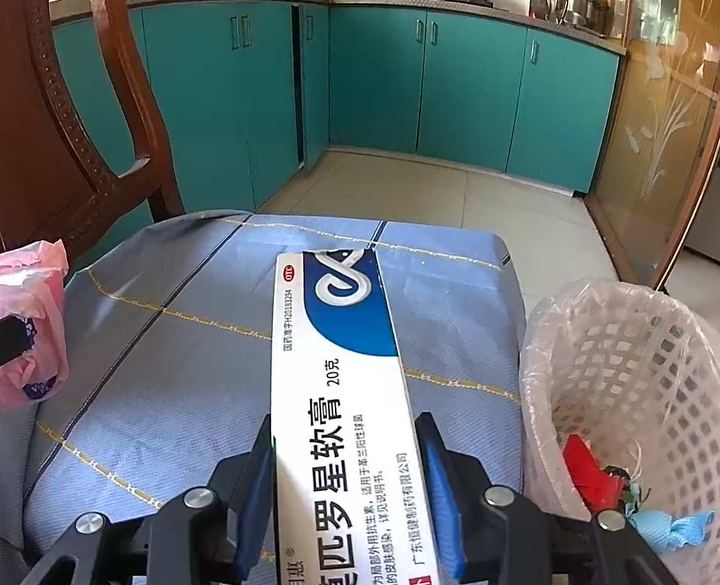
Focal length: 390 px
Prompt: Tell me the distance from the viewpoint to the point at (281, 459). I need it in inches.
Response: 3.7 inches

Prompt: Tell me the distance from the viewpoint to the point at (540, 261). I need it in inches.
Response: 46.8 inches

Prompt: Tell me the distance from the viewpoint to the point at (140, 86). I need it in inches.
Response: 13.8 inches

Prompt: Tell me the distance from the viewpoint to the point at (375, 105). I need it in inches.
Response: 63.3 inches

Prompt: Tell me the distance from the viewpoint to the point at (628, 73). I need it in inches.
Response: 44.2 inches

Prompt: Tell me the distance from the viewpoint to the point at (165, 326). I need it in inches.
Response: 12.2 inches

